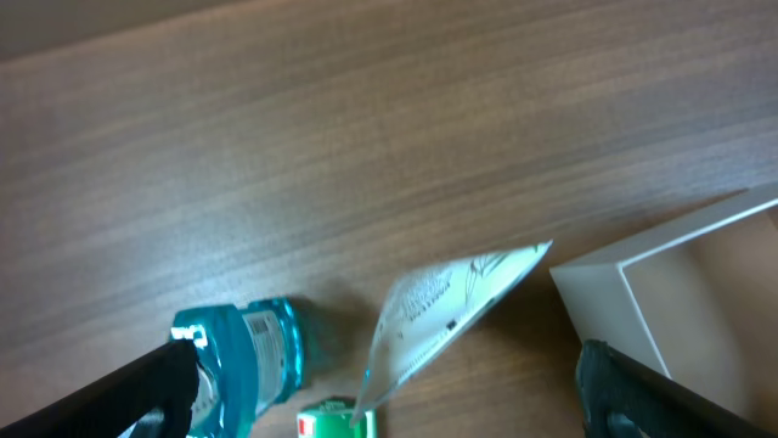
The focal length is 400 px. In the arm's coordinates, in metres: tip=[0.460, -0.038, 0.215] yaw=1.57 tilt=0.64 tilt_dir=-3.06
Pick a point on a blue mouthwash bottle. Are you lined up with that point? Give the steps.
Blue mouthwash bottle: at (247, 340)
Where the gripper would land if lowered straight down: (404, 312)
Gap right in the image ≈ -0.085 m
Gap up in the image ≈ -0.010 m
Image right, in the arm's axes = (cos(yaw), sin(yaw)) = (cos(1.57), sin(1.57)) = (0.001, 1.000)
Image up, in the arm's axes = (-sin(yaw), cos(yaw)) = (-1.000, 0.001)
Move = gap right × image right + gap up × image up = -0.085 × (0.001, 1.000) + (-0.010) × (-1.000, 0.001) = (0.010, -0.085) m
New position = tip + move = (0.460, -0.038) + (0.010, -0.085) = (0.470, -0.123) m
Distance to move = √(0.010² + (-0.085)²) = 0.086 m
Lined up (within 0.02 m)? 0.086 ≥ 0.02, so no
